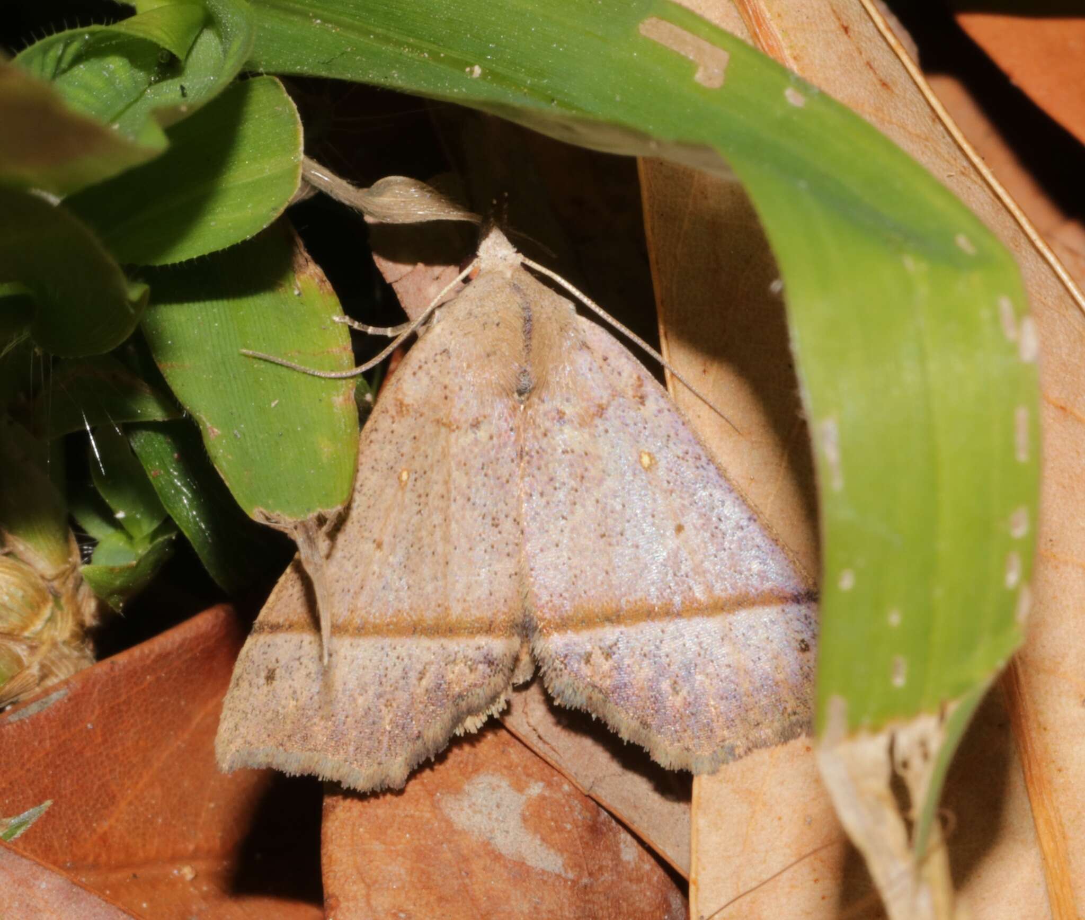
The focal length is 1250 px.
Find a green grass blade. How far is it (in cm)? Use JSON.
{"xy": [250, 394], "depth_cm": 6.4}
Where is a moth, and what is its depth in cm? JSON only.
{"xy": [524, 563], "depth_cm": 7.2}
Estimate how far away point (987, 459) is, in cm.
5.0
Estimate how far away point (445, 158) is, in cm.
7.5
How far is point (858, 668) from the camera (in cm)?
4.9
